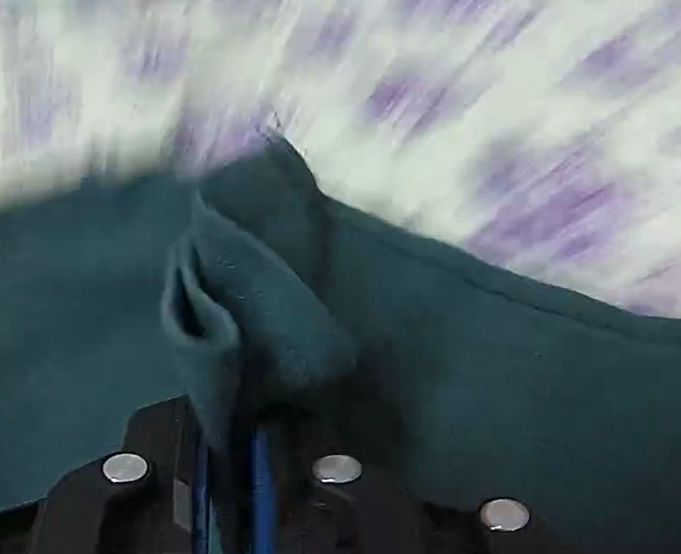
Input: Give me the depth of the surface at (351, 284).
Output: It's about 18.2 centimeters away.
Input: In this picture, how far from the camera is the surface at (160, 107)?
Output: 26.7 centimeters.
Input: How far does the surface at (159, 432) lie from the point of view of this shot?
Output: The surface at (159, 432) sits about 8.9 centimeters away.
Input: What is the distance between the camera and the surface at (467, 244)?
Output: 19.2 centimeters.
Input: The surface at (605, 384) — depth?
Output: It's about 14.6 centimeters away.
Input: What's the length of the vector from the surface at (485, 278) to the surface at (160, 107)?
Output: I get 19.2 centimeters.
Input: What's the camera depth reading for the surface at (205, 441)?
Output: It's 9.1 centimeters away.
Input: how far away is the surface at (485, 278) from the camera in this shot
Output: That's 17.3 centimeters.
